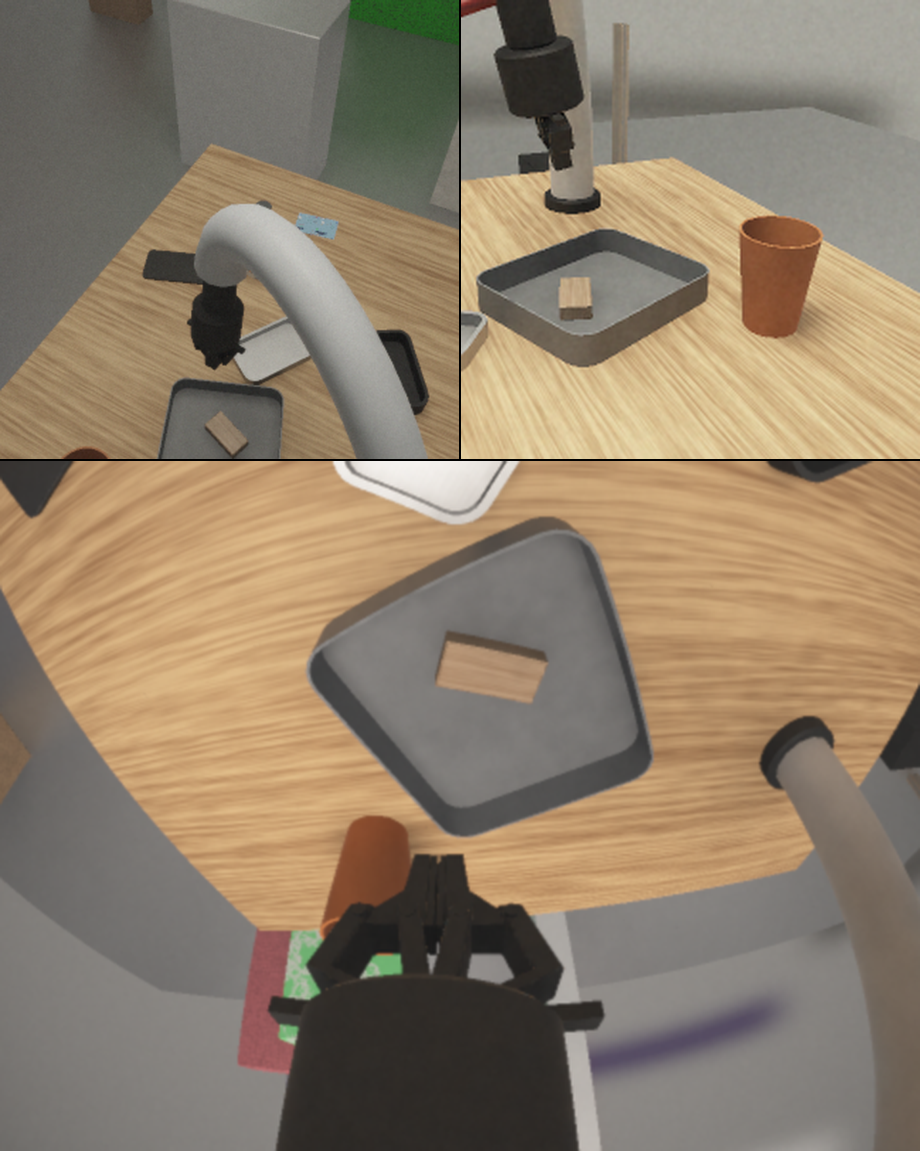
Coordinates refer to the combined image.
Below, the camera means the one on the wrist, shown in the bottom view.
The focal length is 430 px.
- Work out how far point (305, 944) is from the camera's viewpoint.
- Maybe 138.2 centimetres.
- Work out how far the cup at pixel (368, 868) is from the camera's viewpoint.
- Maybe 35.8 centimetres.
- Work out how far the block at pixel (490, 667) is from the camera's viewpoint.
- Maybe 26.5 centimetres.
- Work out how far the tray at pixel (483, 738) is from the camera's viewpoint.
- Maybe 33.4 centimetres.
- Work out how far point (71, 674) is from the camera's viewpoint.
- Maybe 25.1 centimetres.
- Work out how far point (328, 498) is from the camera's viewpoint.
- Maybe 19.3 centimetres.
